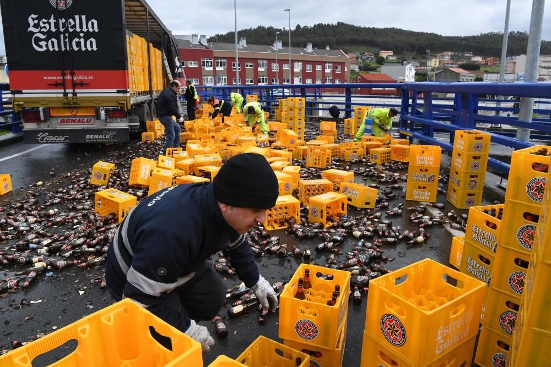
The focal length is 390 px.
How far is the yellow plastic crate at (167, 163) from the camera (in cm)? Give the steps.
Edges: (157, 162), (174, 162)
Actual size ≈ 35.6 cm
Size in the image = 174 - 157 = 17 px
Depth = focal length × actual size / size in the image = 390 × 35.6 / 17 = 816.7 cm
